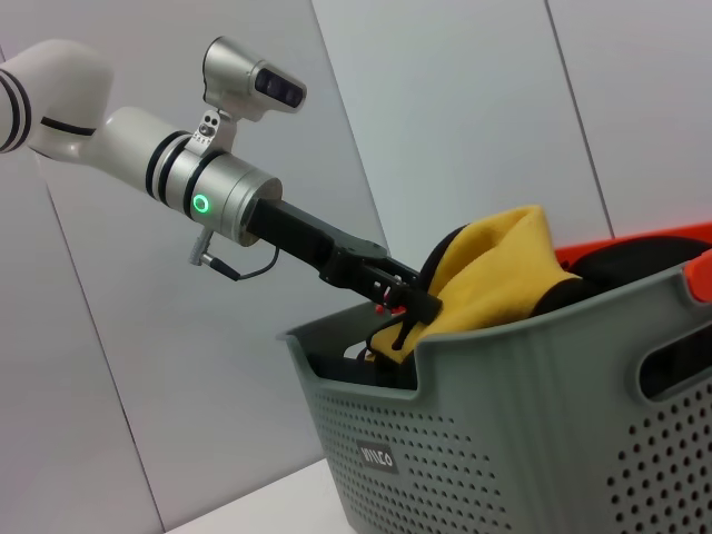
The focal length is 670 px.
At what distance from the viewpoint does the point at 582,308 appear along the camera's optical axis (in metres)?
0.347

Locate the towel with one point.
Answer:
(501, 279)

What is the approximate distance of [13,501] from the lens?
28.26 inches

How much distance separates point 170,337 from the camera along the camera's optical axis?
0.801 metres

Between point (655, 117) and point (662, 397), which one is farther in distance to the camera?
point (655, 117)

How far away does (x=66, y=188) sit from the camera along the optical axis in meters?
0.767

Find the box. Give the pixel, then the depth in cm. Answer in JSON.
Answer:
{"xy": [501, 446], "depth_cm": 37.1}

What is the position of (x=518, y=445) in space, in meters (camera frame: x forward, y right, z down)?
(0.363, 0.084, 0.095)

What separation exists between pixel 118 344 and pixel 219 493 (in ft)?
0.700

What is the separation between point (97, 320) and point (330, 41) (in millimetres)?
474

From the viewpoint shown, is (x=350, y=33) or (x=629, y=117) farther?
(x=350, y=33)

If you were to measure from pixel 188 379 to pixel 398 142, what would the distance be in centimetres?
39.2

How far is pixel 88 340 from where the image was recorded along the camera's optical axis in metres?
0.762

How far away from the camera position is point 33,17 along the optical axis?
2.519 ft

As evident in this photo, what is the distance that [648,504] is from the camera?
1.196ft

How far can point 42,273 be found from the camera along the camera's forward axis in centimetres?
74.9

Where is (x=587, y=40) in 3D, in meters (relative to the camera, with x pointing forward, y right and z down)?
(0.595, 0.197, -0.200)

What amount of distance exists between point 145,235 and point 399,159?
32.9 centimetres
